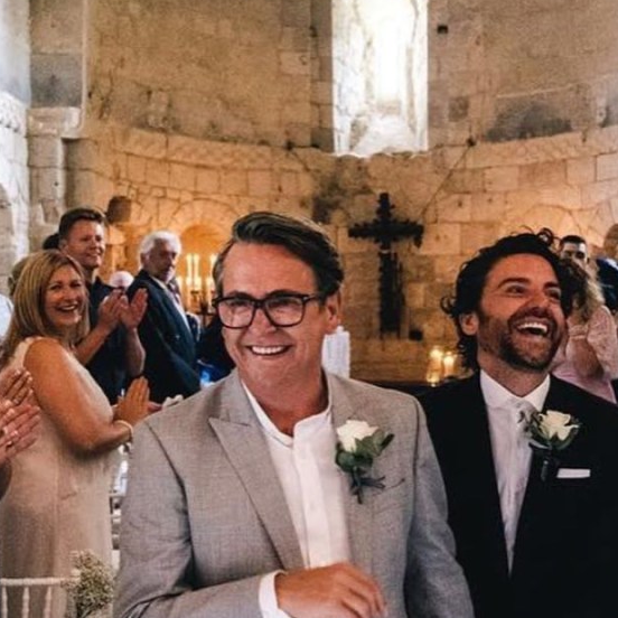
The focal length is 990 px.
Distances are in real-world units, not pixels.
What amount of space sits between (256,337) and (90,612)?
1.12 m

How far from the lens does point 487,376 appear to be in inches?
82.6

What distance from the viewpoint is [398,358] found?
11.1m

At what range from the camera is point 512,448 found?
6.66 feet

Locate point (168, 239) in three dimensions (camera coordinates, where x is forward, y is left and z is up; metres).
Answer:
(5.14, 0.73, 0.36)

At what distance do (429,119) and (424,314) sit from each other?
223 centimetres

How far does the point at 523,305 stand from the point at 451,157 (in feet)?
30.2

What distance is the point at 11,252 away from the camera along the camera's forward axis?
27.2 ft

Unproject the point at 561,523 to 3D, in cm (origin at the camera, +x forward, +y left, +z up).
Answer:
(190, -49, -41)

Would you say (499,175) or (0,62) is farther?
(499,175)

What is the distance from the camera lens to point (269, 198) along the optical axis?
433 inches

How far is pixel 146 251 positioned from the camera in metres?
5.16

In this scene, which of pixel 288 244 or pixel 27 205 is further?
pixel 27 205

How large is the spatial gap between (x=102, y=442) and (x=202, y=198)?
787cm

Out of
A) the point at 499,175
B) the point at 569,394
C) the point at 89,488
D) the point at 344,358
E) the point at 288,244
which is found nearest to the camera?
the point at 288,244

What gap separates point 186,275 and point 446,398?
8.44 metres

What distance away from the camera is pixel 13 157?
848 cm

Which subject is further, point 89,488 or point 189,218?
point 189,218

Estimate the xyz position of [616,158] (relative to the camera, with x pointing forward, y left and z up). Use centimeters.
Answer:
(961, -300, 147)

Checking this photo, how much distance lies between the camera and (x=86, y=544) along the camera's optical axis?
2.96 metres

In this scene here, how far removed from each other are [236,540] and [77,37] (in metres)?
8.27

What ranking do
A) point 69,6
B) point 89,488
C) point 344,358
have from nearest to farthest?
point 89,488
point 344,358
point 69,6

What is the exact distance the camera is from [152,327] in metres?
4.99
